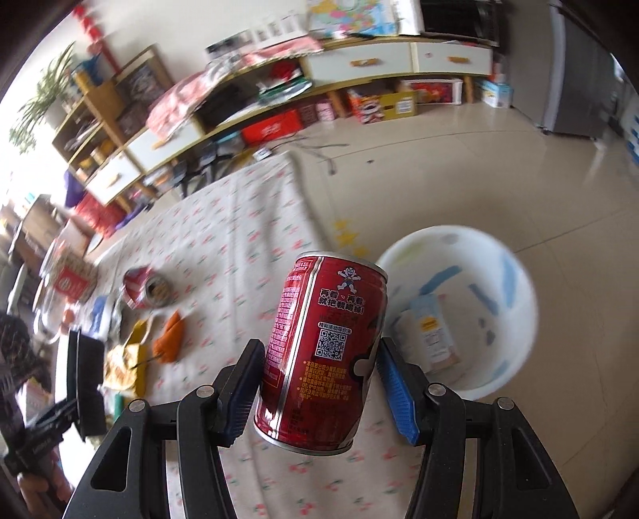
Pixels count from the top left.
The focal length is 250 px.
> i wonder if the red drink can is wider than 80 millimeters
No
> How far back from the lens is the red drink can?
91 millimeters
